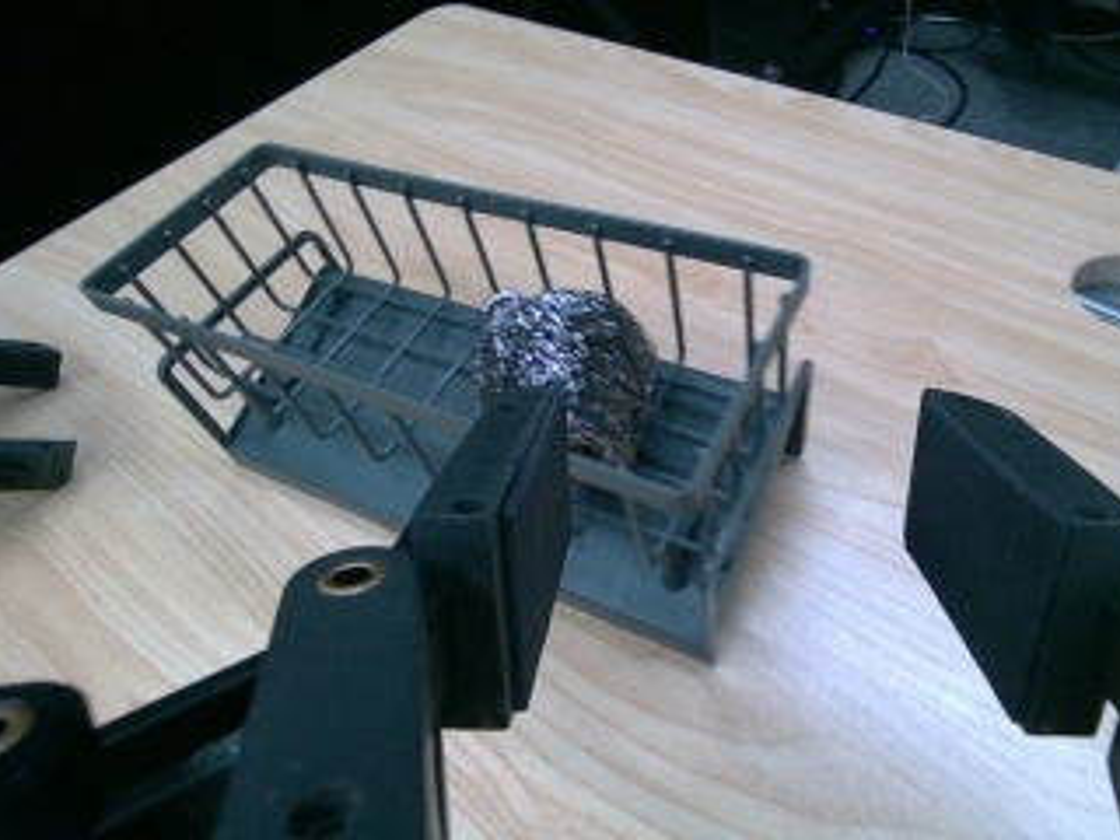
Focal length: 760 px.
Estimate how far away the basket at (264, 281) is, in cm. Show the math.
Actual size: about 13.4 cm
Edge pixels: (378, 518), (515, 196)
Size in pixels = sqrt((515 - 378)^2 + (518 - 196)^2) = 350 px
Depth = focal length * actual size / size in pixels = 760 * 13.4 / 350 = 29.1 cm
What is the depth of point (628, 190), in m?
0.427
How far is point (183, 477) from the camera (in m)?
0.332
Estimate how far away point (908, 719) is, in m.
0.239
